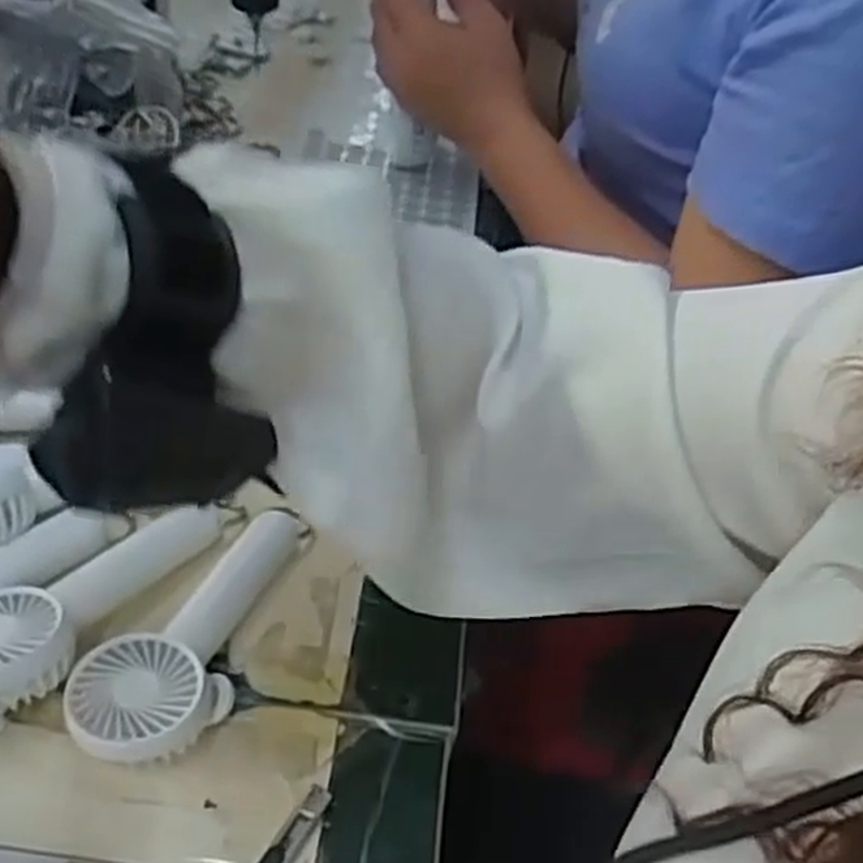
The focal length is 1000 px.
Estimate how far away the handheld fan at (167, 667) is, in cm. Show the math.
Edges: (65, 725), (305, 529)
True size ≈ 14.2 cm
Size in pixels = √((305 - 65)² + (725 - 529)²) = 310 px
Depth = focal length · true size / size in pixels = 1000 · 14.2 / 310 = 45.8 cm
